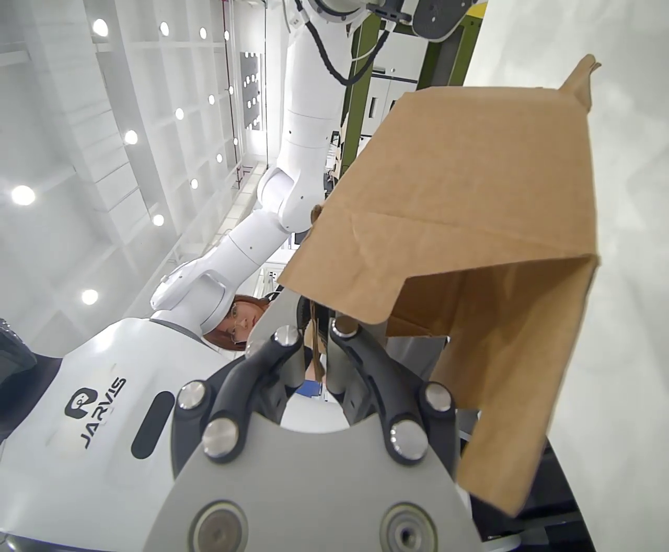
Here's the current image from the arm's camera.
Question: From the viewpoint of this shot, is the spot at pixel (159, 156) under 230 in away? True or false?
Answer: true

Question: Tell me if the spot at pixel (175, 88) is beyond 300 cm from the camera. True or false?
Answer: true

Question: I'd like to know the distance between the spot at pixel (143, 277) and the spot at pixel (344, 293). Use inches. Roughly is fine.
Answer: Close to 205 in.

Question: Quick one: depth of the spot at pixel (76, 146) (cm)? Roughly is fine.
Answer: That's 289 cm.

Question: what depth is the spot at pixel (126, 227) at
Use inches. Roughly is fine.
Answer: The camera is 147 in from the spot at pixel (126, 227).

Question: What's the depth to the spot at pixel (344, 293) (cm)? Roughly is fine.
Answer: It's 7 cm away.

